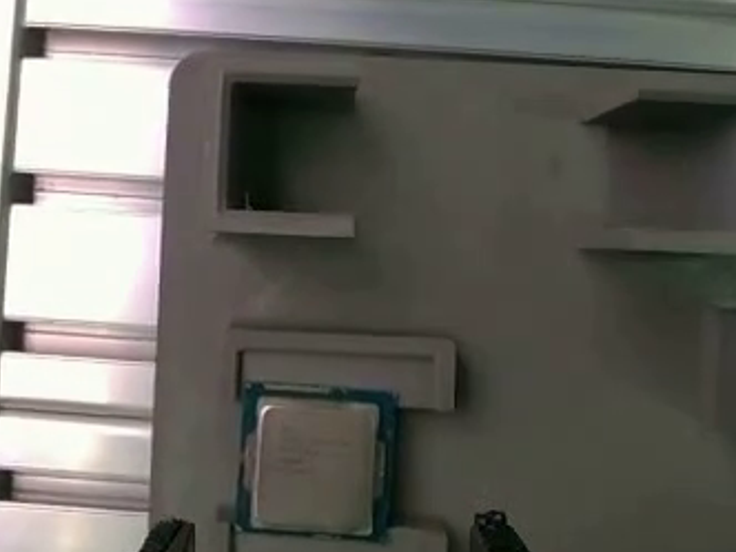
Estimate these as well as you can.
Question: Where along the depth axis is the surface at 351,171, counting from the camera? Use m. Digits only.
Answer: 0.230

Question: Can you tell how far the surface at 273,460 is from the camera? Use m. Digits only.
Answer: 0.217

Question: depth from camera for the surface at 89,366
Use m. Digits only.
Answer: 0.233

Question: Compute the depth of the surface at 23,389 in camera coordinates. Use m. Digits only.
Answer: 0.232

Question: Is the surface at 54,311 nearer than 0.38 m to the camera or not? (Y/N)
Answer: Y

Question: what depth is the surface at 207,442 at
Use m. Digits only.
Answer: 0.229

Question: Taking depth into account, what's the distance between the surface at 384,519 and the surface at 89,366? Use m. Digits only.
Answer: 0.087

